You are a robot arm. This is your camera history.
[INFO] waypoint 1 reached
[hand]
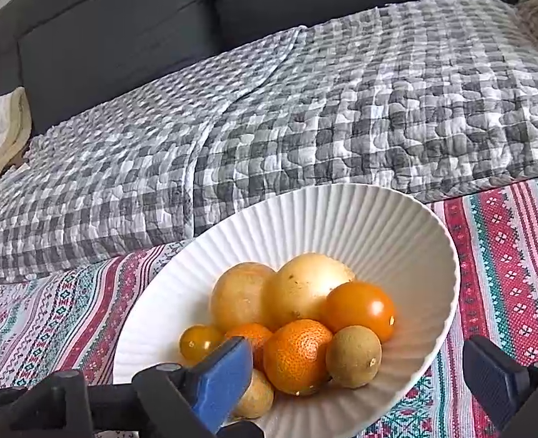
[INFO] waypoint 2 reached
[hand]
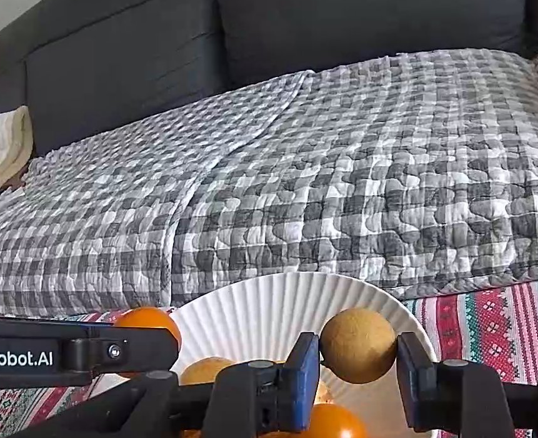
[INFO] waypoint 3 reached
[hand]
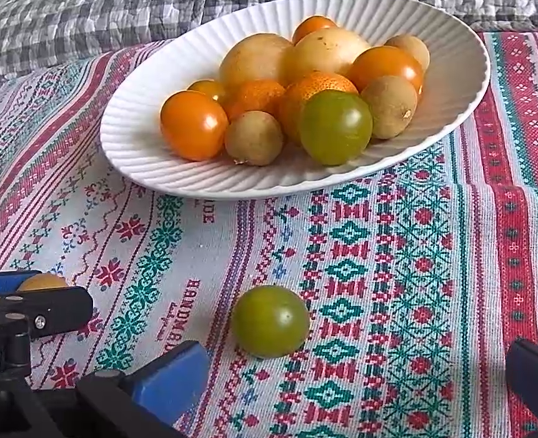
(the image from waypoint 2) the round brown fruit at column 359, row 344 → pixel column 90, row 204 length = 44.7 cm
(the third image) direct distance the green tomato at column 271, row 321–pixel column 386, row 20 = 21.8 cm
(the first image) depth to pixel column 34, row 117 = 108.8 cm
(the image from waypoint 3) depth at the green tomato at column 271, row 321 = 15.8 cm
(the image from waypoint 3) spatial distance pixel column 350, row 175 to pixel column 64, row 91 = 32.7 cm
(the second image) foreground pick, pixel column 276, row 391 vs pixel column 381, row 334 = pixel column 276, row 391
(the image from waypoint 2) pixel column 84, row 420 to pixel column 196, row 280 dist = 30.5 cm
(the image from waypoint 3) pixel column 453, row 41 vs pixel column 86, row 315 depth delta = 5.1 cm
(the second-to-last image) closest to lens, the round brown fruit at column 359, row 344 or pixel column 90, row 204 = the round brown fruit at column 359, row 344
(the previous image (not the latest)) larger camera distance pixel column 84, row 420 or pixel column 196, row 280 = pixel column 196, row 280
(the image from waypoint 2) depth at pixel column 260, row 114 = 62.8 cm
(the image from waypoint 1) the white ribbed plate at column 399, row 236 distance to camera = 26.9 cm
